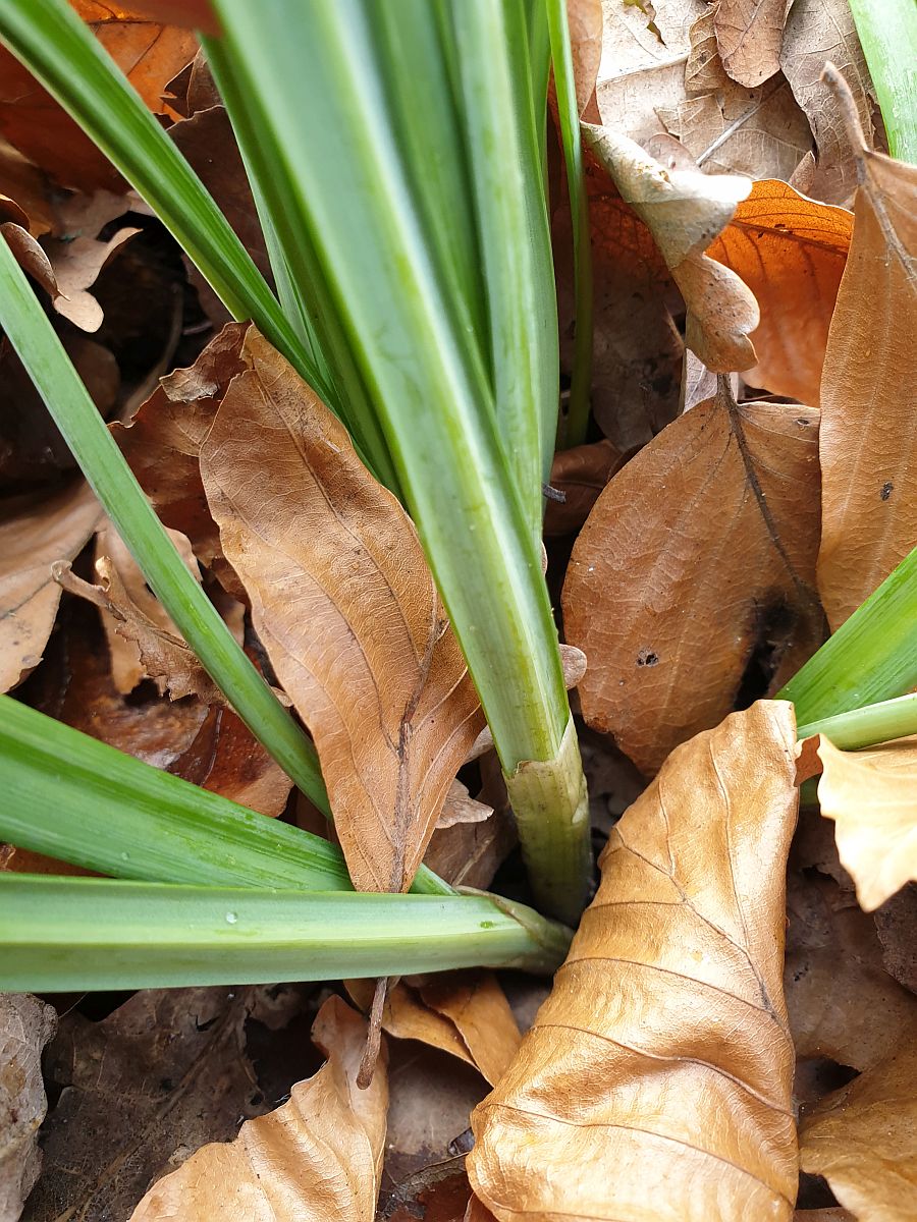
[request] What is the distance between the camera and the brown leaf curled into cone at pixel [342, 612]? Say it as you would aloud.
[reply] fifteen centimetres
